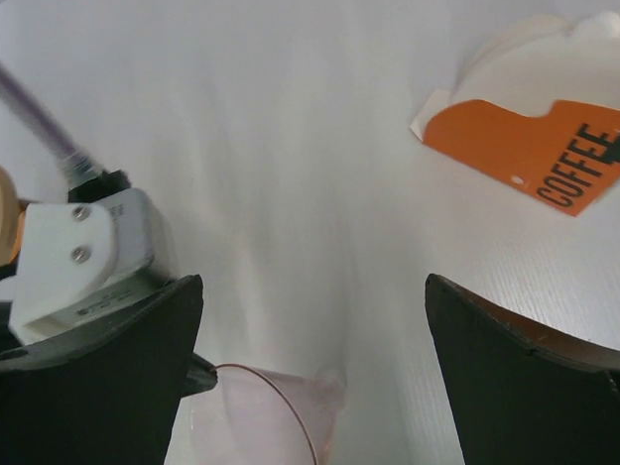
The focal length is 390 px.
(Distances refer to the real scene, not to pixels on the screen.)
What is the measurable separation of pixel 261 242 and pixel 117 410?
28.2 centimetres

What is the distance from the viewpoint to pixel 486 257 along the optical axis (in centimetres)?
29.6

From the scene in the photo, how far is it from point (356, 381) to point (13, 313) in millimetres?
256

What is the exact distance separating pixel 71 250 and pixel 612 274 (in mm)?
323

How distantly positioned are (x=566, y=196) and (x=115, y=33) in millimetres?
518

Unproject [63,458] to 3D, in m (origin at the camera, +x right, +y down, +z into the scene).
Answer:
(-0.046, 0.042, 0.071)

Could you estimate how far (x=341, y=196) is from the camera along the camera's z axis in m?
0.345

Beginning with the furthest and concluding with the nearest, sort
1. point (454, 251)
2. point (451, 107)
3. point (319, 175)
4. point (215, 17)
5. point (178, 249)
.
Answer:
point (215, 17), point (178, 249), point (319, 175), point (454, 251), point (451, 107)

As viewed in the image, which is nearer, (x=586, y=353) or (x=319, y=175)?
(x=586, y=353)

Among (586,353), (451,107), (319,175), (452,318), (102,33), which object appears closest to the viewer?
(586,353)

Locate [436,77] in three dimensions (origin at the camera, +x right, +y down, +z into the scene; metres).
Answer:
(0.109, -0.133, 0.331)

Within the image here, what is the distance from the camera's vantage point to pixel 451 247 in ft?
1.006

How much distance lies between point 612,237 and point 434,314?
0.722 feet

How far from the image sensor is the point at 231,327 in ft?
1.192

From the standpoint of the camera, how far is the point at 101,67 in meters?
0.479

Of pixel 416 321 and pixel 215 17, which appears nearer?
pixel 416 321

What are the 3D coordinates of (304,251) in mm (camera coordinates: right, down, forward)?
(-5, 17, 350)

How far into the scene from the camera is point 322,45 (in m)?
0.375

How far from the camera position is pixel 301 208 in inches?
14.06

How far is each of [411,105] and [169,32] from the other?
299 millimetres

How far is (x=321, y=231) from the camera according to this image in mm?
347

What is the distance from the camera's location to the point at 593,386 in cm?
5.7

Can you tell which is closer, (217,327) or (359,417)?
(359,417)
